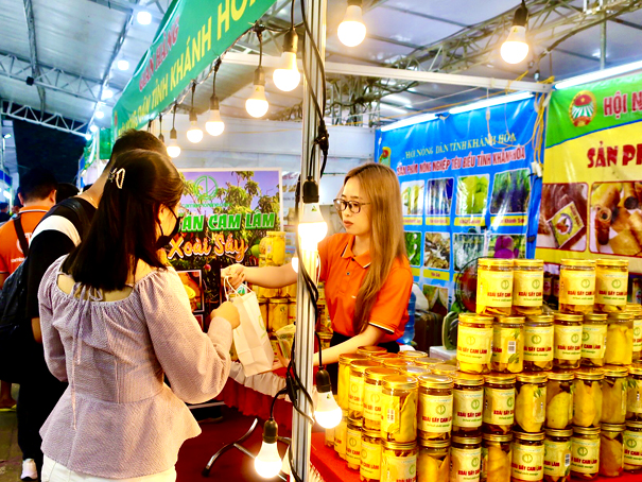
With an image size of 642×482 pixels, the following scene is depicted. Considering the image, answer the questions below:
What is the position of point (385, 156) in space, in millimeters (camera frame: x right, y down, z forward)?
(893, -1164, 7778)

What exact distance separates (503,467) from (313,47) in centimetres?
146

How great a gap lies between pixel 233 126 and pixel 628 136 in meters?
5.85

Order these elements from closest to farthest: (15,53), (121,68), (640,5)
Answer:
1. (640,5)
2. (121,68)
3. (15,53)

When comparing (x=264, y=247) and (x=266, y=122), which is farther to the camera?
(x=266, y=122)

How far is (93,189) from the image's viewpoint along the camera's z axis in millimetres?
2444

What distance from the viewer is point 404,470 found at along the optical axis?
1754 millimetres

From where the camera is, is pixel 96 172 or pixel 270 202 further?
pixel 96 172

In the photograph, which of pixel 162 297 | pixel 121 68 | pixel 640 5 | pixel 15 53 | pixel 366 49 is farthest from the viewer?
pixel 15 53

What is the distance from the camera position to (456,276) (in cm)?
623

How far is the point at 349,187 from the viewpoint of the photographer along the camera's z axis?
8.52 ft

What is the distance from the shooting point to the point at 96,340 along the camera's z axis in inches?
58.3

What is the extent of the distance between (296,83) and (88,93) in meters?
15.7

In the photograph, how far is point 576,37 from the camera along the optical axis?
693cm

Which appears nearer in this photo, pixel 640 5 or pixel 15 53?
pixel 640 5

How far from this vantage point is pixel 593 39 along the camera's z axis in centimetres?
695

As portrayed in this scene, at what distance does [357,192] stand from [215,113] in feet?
10.9

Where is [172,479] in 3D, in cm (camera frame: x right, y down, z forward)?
(-44, 70, 166)

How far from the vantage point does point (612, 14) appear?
5.72m

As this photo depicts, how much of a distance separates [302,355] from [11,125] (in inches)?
1222

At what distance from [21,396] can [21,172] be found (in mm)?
23678

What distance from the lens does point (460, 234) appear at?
6.24 metres

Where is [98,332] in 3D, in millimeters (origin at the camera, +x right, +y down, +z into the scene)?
(-581, 240, 1479)
